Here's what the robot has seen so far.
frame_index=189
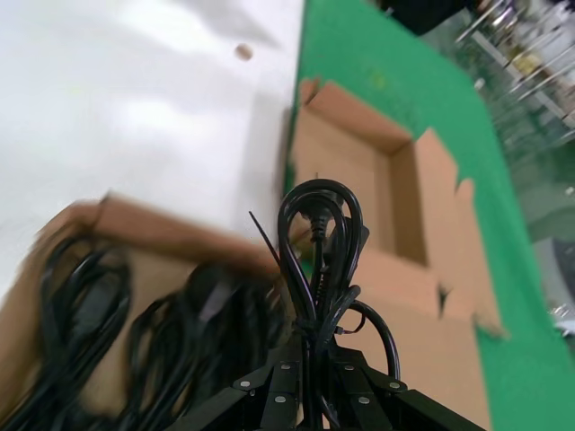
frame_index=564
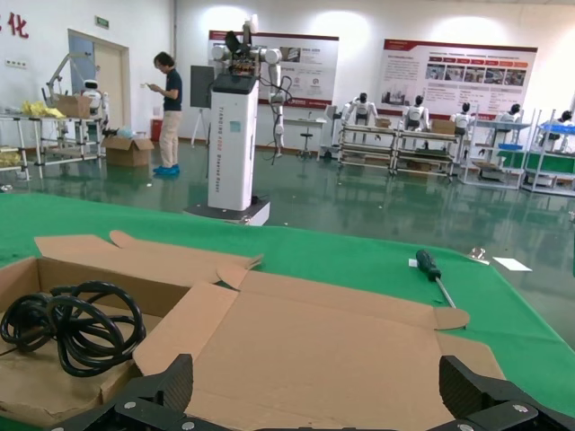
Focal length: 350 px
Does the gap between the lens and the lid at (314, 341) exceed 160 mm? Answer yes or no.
Yes
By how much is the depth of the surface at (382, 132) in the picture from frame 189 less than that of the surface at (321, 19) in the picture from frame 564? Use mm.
5687 mm
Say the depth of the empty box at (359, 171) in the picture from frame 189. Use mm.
534 mm
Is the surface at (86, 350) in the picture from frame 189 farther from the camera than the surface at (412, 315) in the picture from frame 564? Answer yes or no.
No
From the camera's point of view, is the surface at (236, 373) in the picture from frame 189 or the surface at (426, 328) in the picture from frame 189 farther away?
The surface at (426, 328) in the picture from frame 189
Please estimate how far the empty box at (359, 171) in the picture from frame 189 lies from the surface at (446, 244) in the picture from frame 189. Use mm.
166 mm
